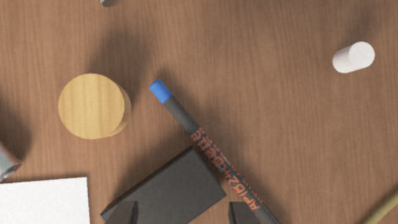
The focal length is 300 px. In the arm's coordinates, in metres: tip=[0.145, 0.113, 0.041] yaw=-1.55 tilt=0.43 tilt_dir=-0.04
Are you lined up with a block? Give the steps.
Block: pixel (169, 200)
Where the gripper would land: (181, 188)
Error right in the image: about -0.007 m
Error up in the image: about -0.008 m
Image right, in the arm's axes = (cos(yaw), sin(yaw)) = (cos(-1.55), sin(-1.55)) = (0.021, -1.000)
Image up, in the arm's axes = (-sin(yaw), cos(yaw)) = (1.000, 0.021)
Move = error right * image right + error up * image up = -0.007 * (0.021, -1.000) + (-0.008) * (1.000, 0.021) = (-0.008, 0.007) m
New position = tip + move = (0.145, 0.113) + (-0.008, 0.007) = (0.137, 0.120) m
Distance to move = sqrt((-0.008)^2 + 0.007^2) = 0.011 m
Lined up (within 0.02 m)? 0.011 < 0.02, so yes
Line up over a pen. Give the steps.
Pen: pixel (219, 160)
Where the gripper would land: (181, 188)
Error right in the image: about 0.026 m
Error up in the image: about 0.014 m
Image right, in the arm's axes = (cos(yaw), sin(yaw)) = (cos(-1.55), sin(-1.55)) = (0.021, -1.000)
Image up, in the arm's axes = (-sin(yaw), cos(yaw)) = (1.000, 0.021)
Move = error right * image right + error up * image up = 0.026 * (0.021, -1.000) + 0.014 * (1.000, 0.021) = (0.015, -0.026) m
New position = tip + move = (0.145, 0.113) + (0.015, -0.026) = (0.160, 0.087) m
Distance to move = sqrt(0.015^2 + (-0.026)^2) = 0.030 m
Lined up before the move (within 0.02 m)? 0.030 >= 0.02, so no
